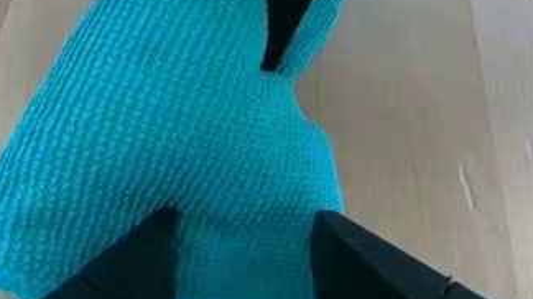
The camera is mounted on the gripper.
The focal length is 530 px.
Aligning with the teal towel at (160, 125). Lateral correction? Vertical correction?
Left by 1.8 cm, then up by 2.3 cm.
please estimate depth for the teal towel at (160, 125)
10.5 cm.
